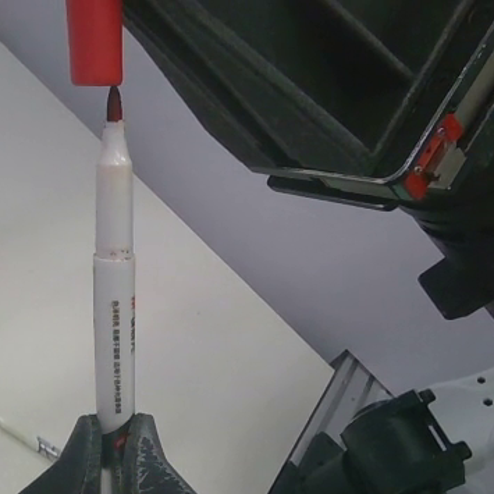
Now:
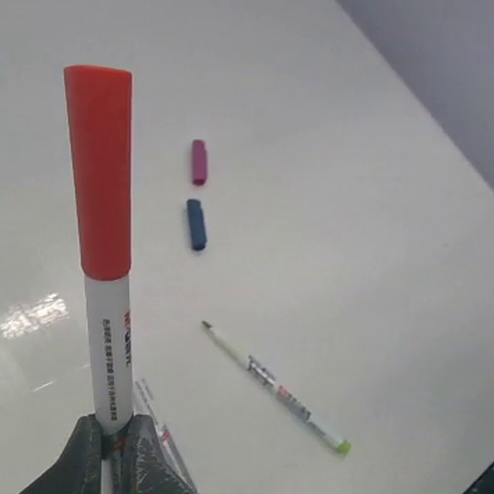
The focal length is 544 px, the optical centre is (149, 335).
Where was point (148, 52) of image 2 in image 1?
out of view
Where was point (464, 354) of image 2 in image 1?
[228, 403]
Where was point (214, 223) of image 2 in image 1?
out of view
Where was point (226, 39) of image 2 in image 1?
out of view
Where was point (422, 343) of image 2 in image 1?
[193, 399]
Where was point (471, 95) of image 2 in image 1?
[197, 191]
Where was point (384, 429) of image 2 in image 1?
hidden
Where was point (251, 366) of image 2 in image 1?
[40, 447]
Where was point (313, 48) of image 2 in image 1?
[63, 156]
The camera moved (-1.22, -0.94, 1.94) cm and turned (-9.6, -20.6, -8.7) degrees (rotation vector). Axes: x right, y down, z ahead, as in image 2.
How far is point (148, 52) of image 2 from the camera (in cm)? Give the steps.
In image 1: out of view, so can't triangulate
Estimated depth ≈ 49.7 cm
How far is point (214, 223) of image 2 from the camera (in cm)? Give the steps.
In image 1: out of view, so can't triangulate
Estimated depth ≈ 43.3 cm
